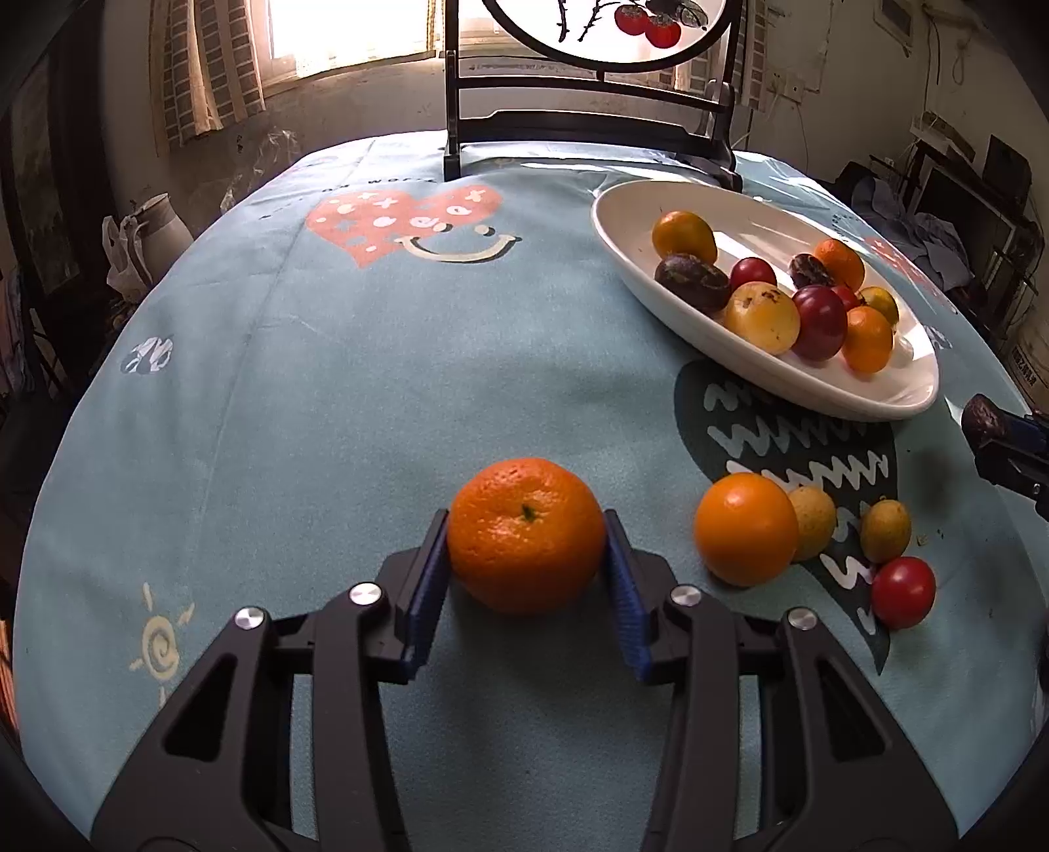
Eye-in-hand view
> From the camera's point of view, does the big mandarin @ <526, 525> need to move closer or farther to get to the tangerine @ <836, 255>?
Farther
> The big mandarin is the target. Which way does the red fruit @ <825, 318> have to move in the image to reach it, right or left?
Left
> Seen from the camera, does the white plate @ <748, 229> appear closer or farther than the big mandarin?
Farther
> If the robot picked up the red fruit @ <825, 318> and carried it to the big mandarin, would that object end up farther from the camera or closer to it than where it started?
Closer
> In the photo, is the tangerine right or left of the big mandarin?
Right
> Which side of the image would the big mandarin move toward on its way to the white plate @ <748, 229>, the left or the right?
Right
